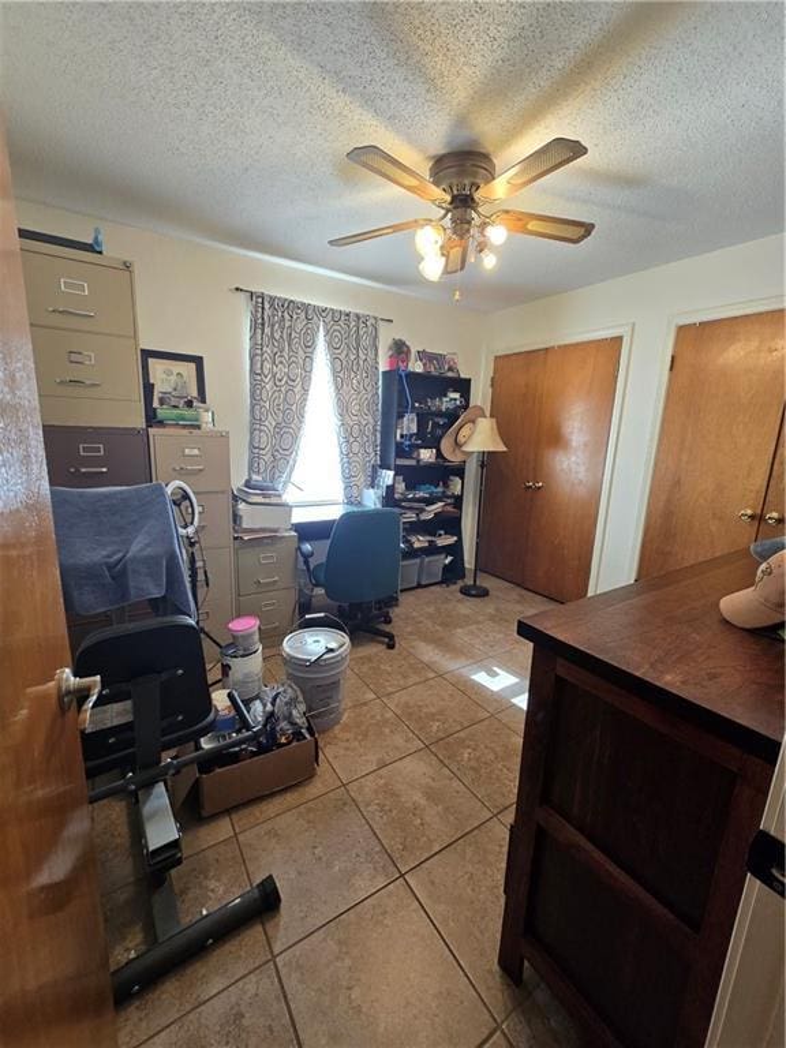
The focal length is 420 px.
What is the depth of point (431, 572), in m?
3.867
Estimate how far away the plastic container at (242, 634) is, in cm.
203.5
